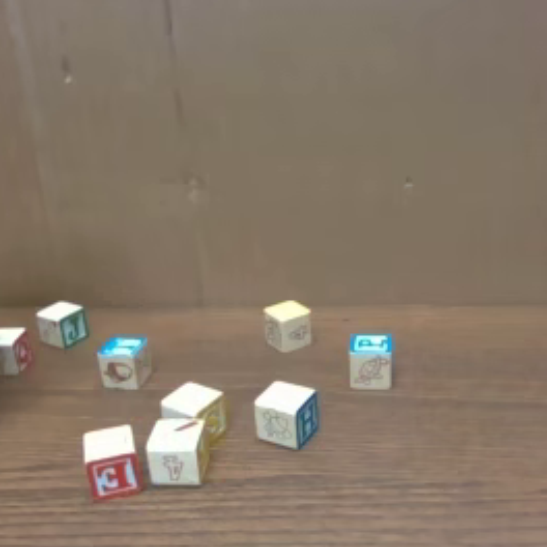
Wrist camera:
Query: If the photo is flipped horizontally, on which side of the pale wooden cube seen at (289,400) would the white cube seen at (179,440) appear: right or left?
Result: right
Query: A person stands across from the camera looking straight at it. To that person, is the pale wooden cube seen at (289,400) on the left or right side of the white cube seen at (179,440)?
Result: left
